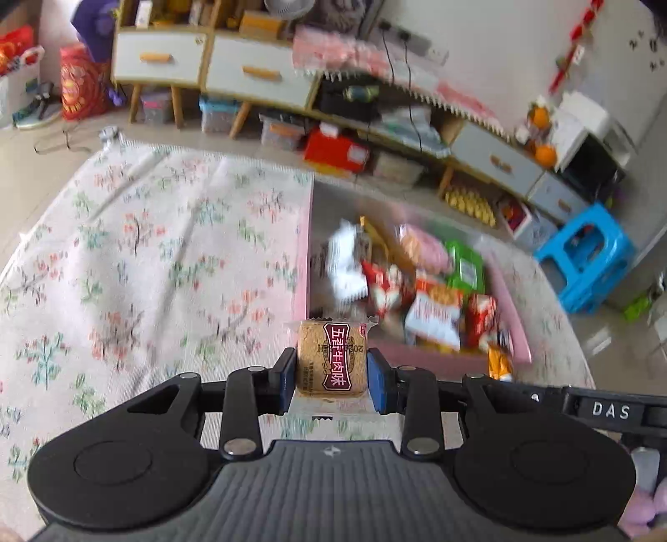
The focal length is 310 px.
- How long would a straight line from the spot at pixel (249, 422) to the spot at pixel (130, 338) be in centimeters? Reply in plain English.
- It's about 18.6 cm.
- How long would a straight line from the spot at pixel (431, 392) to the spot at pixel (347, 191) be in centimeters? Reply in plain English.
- It's about 30.3 cm.
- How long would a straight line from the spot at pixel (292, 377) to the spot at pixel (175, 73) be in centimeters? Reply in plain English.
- It's about 114.5 cm.
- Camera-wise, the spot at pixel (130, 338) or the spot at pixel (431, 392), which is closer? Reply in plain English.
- It looks like the spot at pixel (431, 392) is nearer.
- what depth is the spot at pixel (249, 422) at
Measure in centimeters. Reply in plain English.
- The depth is 7.0 cm.
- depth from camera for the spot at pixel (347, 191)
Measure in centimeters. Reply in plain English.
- Around 35.4 cm.
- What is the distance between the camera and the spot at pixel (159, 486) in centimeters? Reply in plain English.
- Estimated at 4.2 cm.
